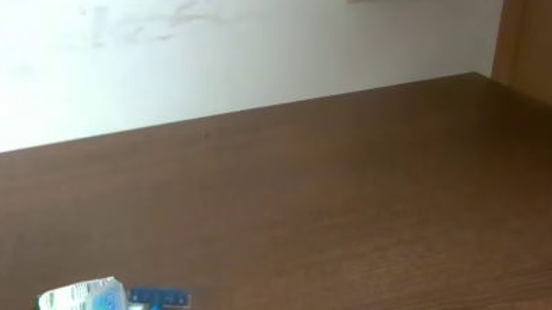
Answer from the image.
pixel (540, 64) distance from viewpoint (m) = 0.669
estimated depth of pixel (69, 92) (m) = 0.561
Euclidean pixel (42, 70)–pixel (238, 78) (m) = 0.244
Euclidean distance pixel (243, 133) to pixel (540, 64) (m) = 0.439
